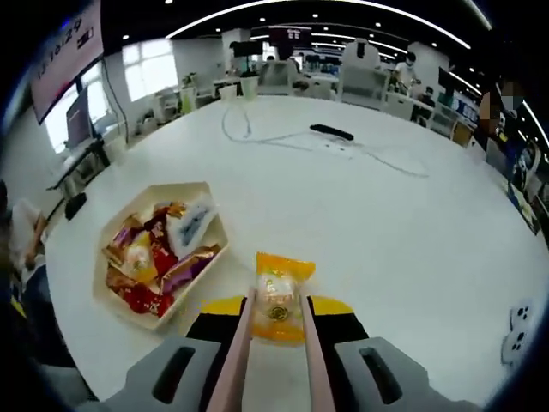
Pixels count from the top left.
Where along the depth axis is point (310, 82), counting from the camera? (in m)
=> 1.969 meters
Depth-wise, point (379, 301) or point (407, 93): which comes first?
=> point (379, 301)
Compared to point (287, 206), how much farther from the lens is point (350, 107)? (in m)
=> 0.435 meters
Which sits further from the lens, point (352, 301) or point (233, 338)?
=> point (352, 301)
